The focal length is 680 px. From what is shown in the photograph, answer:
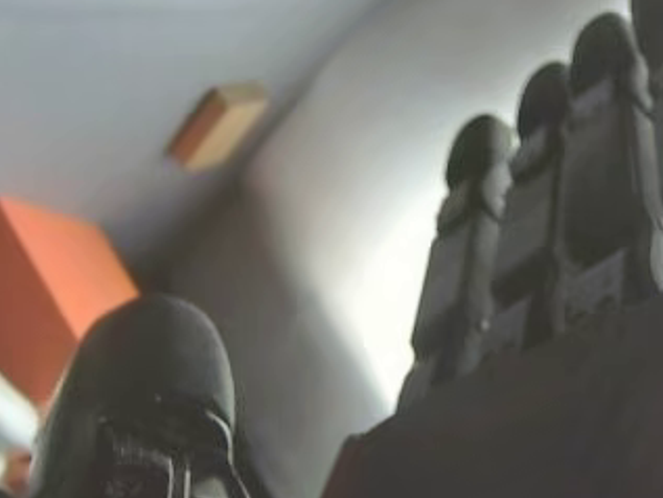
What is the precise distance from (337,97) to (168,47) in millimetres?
117

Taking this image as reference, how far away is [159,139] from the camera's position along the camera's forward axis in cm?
37.6

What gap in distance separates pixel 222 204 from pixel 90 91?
0.606 feet

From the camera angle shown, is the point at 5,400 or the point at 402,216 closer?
the point at 5,400

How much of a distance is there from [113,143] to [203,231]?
0.526 feet

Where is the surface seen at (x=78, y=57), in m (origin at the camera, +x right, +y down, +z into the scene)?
(-0.096, -0.075, 0.288)

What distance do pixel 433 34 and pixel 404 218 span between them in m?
0.11

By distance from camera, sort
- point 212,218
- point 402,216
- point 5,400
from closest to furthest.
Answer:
point 5,400 < point 402,216 < point 212,218

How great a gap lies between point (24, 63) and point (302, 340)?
10.42 inches

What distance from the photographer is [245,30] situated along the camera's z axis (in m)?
0.32

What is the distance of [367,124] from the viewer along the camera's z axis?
1.296 feet

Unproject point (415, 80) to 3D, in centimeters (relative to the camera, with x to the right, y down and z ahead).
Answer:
(4.5, -9.2, 36.8)

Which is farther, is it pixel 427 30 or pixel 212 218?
pixel 212 218

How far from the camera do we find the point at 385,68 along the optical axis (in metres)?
0.38

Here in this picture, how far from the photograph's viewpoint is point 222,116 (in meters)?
0.36

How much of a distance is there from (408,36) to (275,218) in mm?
159

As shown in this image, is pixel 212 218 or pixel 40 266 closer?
pixel 40 266

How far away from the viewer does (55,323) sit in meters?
0.34

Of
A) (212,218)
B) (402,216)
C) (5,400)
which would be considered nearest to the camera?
(5,400)

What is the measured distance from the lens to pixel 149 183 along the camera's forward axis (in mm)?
415

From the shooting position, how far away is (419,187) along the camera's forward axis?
390mm

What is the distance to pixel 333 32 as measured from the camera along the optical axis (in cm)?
36.4

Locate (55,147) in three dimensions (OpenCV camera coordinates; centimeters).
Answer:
(-12.2, -4.6, 33.7)
